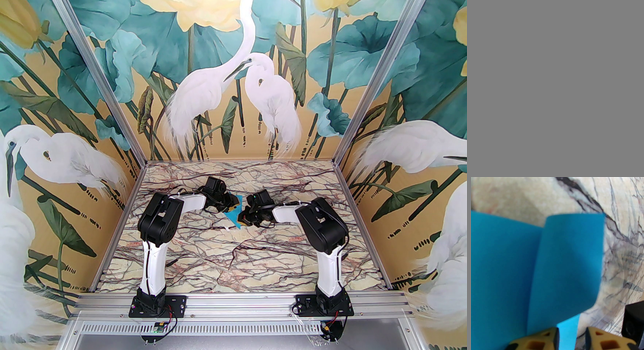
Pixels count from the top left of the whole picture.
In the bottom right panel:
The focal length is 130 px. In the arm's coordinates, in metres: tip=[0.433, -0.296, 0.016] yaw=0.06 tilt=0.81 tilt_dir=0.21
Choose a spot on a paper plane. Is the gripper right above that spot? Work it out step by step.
Paper plane: at (498, 269)
Going straight down, the gripper lands at: (561, 325)
Error right in the image: about -0.038 m
Error up in the image: about 0.058 m
Image right, in the arm's axes = (cos(yaw), sin(yaw)) = (cos(0.06), sin(0.06)) = (0.998, 0.060)
Image up, in the arm's axes = (-sin(yaw), cos(yaw)) = (-0.060, 0.998)
Move = error right * image right + error up * image up = -0.038 * (0.998, 0.060) + 0.058 * (-0.060, 0.998) = (-0.041, 0.056) m
Goal = tip + move = (0.433, -0.296) + (-0.041, 0.056) = (0.392, -0.240) m
Length of the move = sqrt((-0.041)^2 + 0.056^2) = 0.069 m
Lined up (within 0.02 m)? 0.069 >= 0.02, so no
